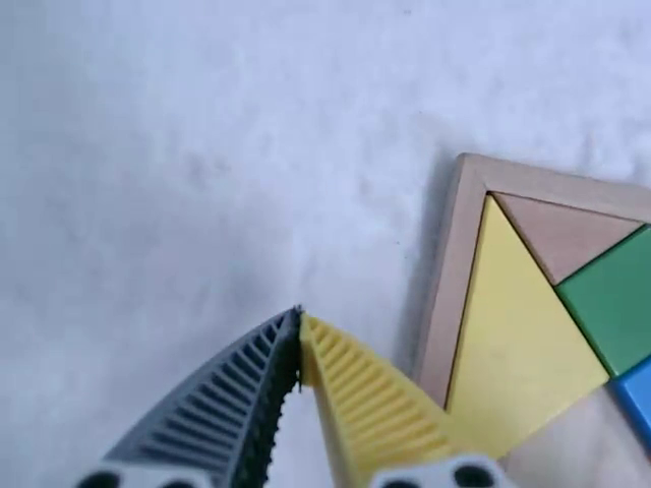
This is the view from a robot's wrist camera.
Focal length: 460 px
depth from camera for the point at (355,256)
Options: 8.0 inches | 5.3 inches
5.3 inches
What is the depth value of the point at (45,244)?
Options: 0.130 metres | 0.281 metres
0.130 metres
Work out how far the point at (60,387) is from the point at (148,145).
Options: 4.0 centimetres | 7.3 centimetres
7.3 centimetres
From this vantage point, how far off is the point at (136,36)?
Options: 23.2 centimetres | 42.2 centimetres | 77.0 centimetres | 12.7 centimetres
12.7 centimetres
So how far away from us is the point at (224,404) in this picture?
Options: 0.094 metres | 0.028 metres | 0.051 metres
0.094 metres
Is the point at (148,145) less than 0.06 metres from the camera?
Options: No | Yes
No
